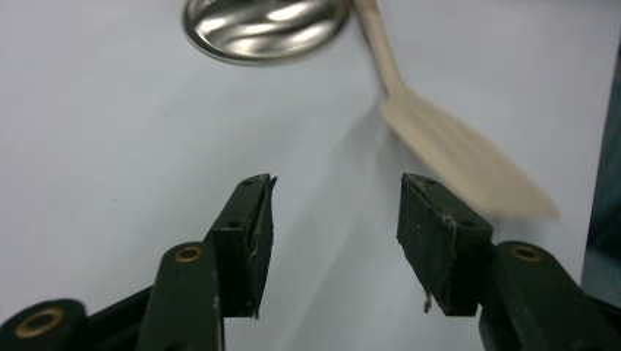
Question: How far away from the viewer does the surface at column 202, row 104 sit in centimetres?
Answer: The camera is 22.0 centimeters from the surface at column 202, row 104.

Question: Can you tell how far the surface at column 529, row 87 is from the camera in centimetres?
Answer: Its depth is about 22.8 centimeters.

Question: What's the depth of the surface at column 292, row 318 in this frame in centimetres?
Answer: Close to 14.6 centimeters.

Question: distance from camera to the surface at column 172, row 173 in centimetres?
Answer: Estimated at 18.9 centimeters.

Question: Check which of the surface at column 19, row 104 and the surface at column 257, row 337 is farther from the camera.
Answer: I'd go with the surface at column 19, row 104.

